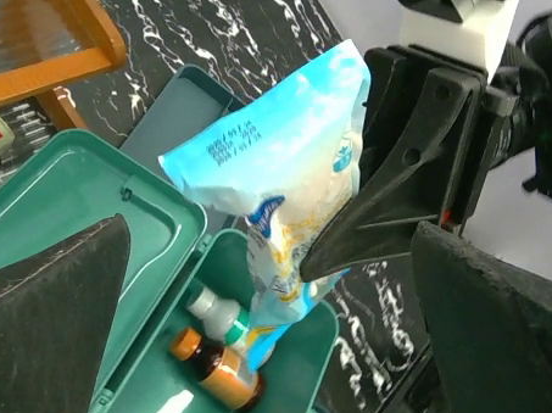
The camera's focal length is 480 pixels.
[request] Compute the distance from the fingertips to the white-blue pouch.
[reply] That's about 3.7cm.
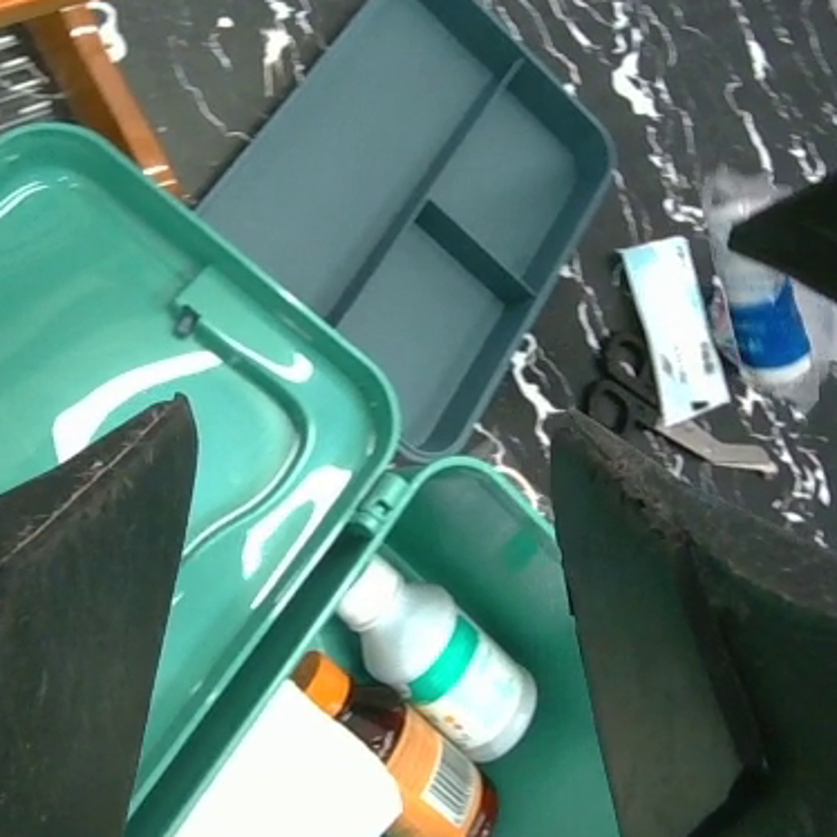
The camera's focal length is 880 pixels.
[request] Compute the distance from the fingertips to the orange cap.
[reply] That's about 22.1cm.
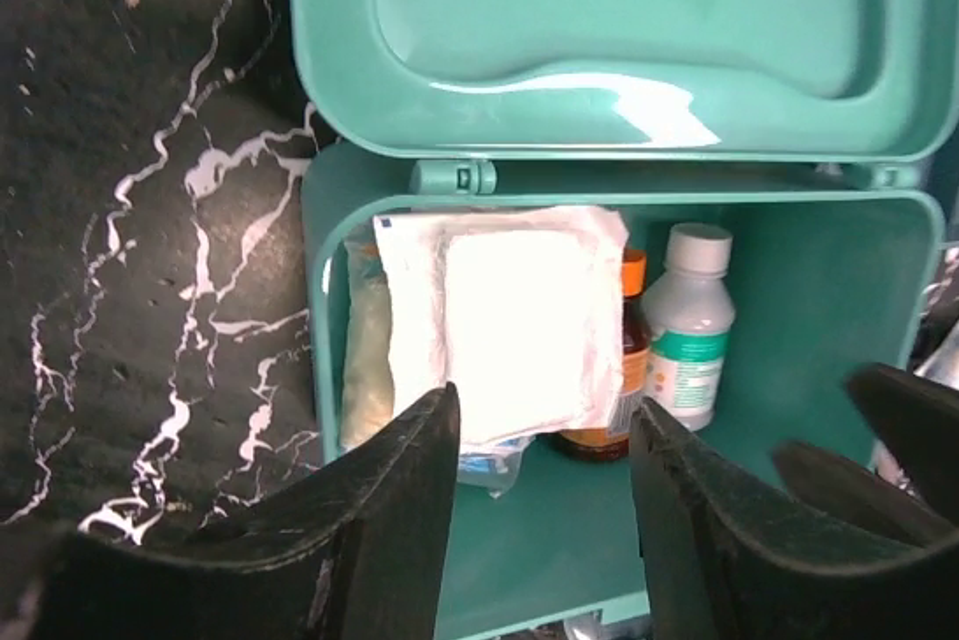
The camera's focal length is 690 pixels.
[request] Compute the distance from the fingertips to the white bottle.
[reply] That's about 19.2cm.
